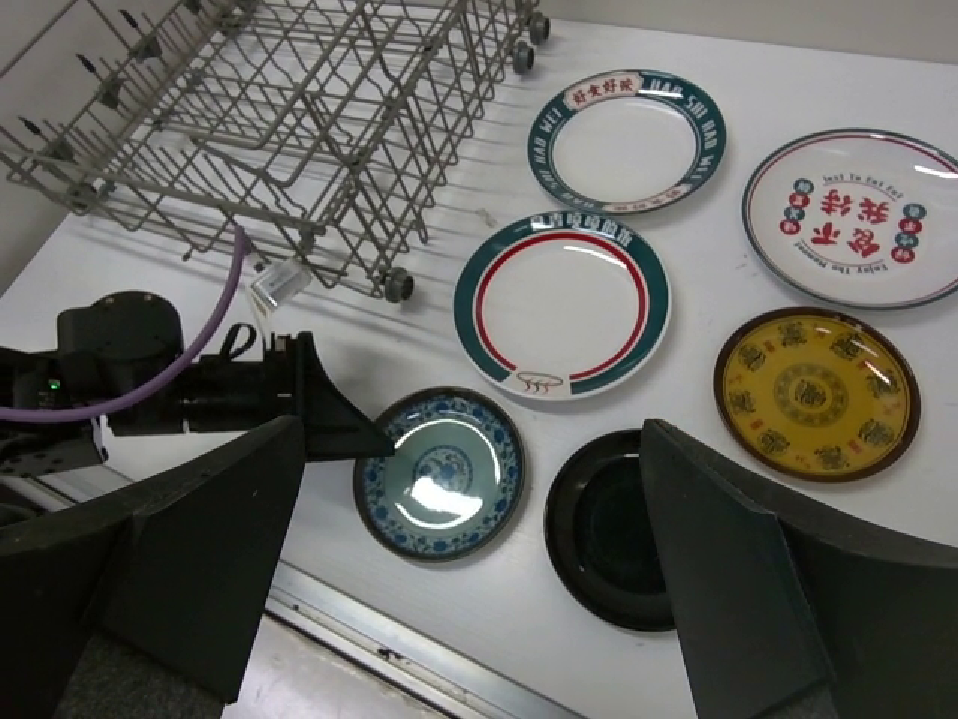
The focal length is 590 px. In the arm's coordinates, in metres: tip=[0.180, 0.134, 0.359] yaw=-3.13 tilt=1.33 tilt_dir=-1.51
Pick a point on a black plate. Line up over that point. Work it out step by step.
Black plate: at (600, 539)
Where the gripper would land: (579, 571)
Gap right in the picture ≈ 0.017 m
Gap up in the picture ≈ 0.024 m
Picture right, in the arm's axes = (cos(yaw), sin(yaw)) = (cos(-3.13), sin(-3.13)) = (-1.000, -0.012)
Picture up, in the arm's axes = (-sin(yaw), cos(yaw)) = (0.012, -1.000)
Move = gap right × picture right + gap up × picture up = 0.017 × (-1.000, -0.012) + 0.024 × (0.012, -1.000) = (-0.017, -0.024) m
New position = tip + move = (0.180, 0.134) + (-0.017, -0.024) = (0.163, 0.110) m
Distance to move = √((-0.017)² + (-0.024)²) = 0.029 m
Already lined up (within 0.02 m)? 0.029 ≥ 0.02, so no
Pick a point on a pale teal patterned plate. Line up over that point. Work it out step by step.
Pale teal patterned plate: at (434, 501)
Where the gripper would land: (579, 571)
Gap right in the picture ≈ -0.120 m
Gap up in the picture ≈ 0.060 m
Picture right, in the arm's axes = (cos(yaw), sin(yaw)) = (cos(-3.13), sin(-3.13)) = (-1.000, -0.012)
Picture up, in the arm's axes = (-sin(yaw), cos(yaw)) = (0.012, -1.000)
Move = gap right × picture right + gap up × picture up = -0.120 × (-1.000, -0.012) + 0.060 × (0.012, -1.000) = (0.121, -0.059) m
New position = tip + move = (0.180, 0.134) + (0.121, -0.059) = (0.301, 0.075) m
Distance to move = √(0.121² + (-0.059)²) = 0.135 m
Already lined up (within 0.02 m)? 0.135 ≥ 0.02, so no
